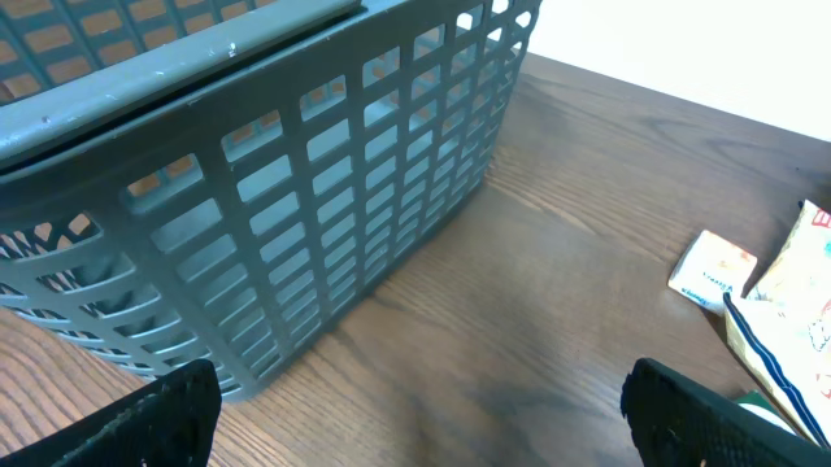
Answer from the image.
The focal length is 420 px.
Question: In gripper-forward terms, how far away is the bag at (792, 311) from the tips in inches?
Answer: Along the gripper's pointing direction, the bag at (792, 311) lies ahead of the fingertips by 9 inches.

Question: Are you pointing at the grey slatted basket at (287, 195) closely enough that the miss is under 1.6 inches?
Answer: No.

Question: side-to-side offset of the bag at (792, 311) from fingertips
(Unit: inches)
Answer: Laterally, the bag at (792, 311) lies away from the gripper tips by 13 inches to the right.

Question: How much more forward travel do the fingers need to be level with the grey slatted basket at (287, 195) in inches?
Answer: Moving straight along its axis, the tool tip reaches the level of the grey slatted basket at (287, 195) after 5 inches.

